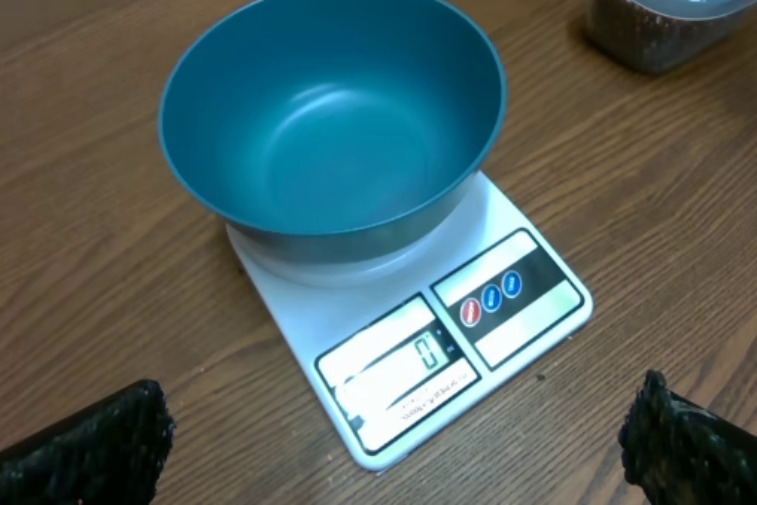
Q1. How far away from the fingertips is the scale @ (416, 325) in cm?
A1. 16.3

Q2. I want to know the distance between the gripper fingertips and the blue bowl @ (334, 102). Report lengths in cm.
A2. 25.2

